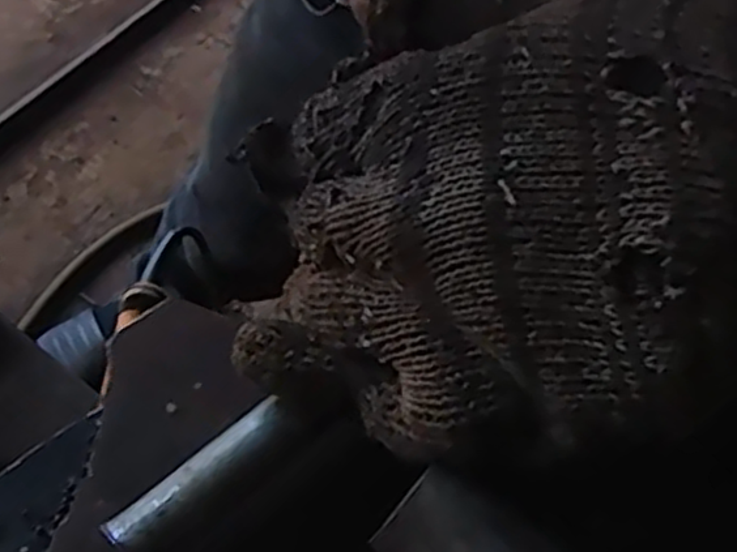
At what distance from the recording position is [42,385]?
0.57m

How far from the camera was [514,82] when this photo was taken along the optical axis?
0.646ft

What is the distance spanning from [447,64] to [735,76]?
0.197ft

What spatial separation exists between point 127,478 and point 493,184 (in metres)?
0.13

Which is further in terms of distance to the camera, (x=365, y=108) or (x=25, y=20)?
(x=25, y=20)

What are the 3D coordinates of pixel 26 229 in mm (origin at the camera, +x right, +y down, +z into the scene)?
(-475, -66, 1173)

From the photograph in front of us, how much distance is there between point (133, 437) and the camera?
0.24 meters

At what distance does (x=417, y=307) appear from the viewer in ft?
0.68

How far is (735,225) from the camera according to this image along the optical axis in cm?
18.0

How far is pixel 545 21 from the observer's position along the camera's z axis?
20.1 centimetres

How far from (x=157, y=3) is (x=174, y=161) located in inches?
11.91

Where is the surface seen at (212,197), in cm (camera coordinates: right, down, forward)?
(-11.8, -5.9, 65.1)

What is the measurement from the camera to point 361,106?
217 mm

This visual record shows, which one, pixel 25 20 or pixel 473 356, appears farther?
pixel 25 20

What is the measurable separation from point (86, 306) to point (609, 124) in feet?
3.36

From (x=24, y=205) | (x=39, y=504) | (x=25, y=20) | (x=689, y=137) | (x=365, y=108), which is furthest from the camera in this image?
(x=25, y=20)

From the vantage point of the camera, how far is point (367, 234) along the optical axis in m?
0.21

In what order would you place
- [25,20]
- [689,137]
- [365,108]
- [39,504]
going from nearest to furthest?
[689,137], [365,108], [39,504], [25,20]

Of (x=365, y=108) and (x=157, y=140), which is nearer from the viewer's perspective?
(x=365, y=108)

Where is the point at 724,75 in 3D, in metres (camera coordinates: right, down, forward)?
(0.073, -0.042, 0.188)

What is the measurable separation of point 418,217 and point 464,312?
0.02 metres

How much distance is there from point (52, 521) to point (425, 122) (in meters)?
0.15

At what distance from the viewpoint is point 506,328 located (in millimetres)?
190
